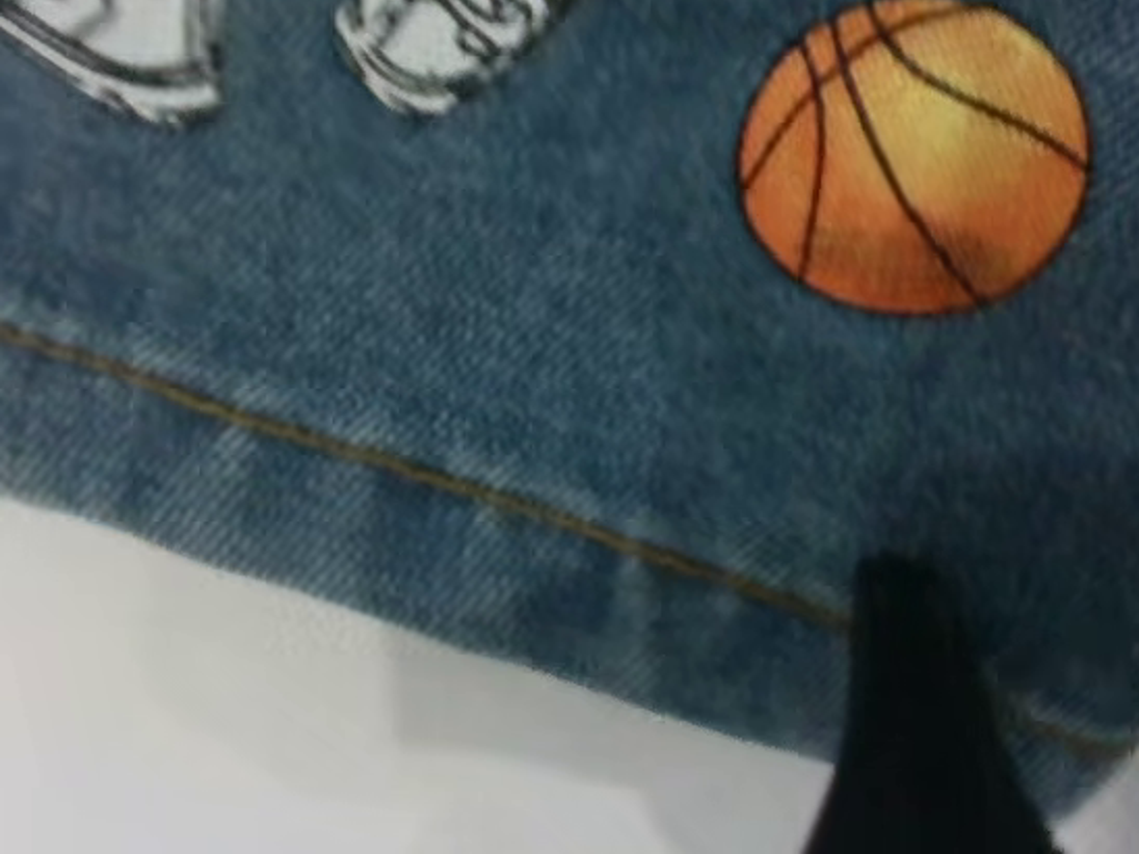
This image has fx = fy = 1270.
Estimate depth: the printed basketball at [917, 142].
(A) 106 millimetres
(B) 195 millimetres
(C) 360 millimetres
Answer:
A
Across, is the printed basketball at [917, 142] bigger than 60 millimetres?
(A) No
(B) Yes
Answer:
A
